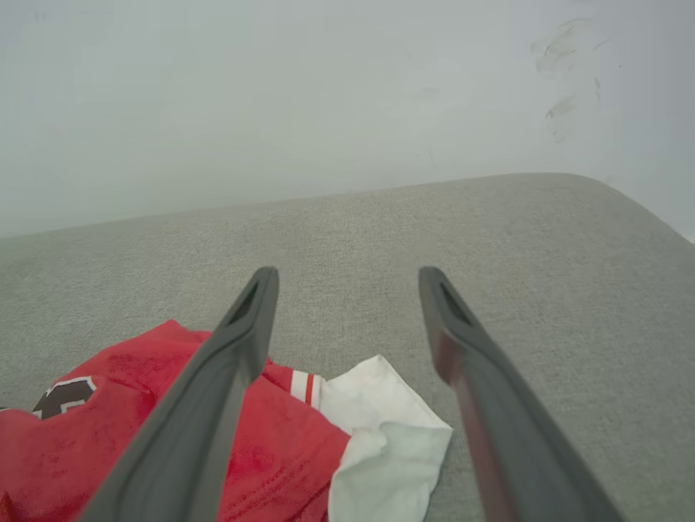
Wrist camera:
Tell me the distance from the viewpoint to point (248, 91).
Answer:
roughly 53.0 centimeters
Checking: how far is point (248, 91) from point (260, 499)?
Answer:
roughly 53.6 centimeters
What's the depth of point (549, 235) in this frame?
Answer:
roughly 32.2 centimeters
